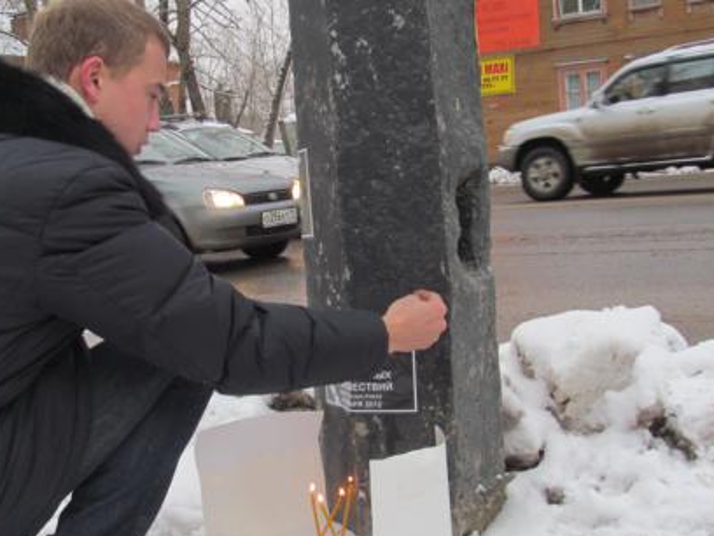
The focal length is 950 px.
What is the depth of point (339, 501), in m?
2.529
